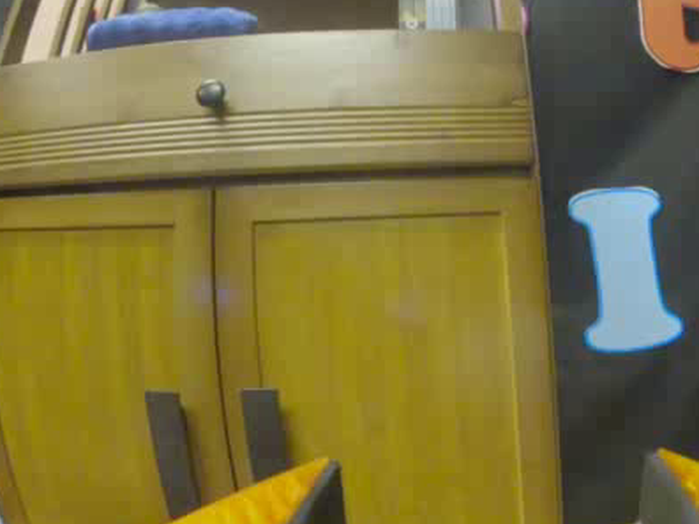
By my estimate, the spot at 240,426 is forty-five centimetres from the camera.
By my estimate, the closed shoe cabinet @ 263,359 is forty-six centimetres from the camera.
By my estimate, the spot at 191,76 is forty-eight centimetres from the camera.
By my estimate, the spot at 330,307 is forty-six centimetres from the camera.
By my estimate, the spot at 23,78 is forty-eight centimetres from the camera.
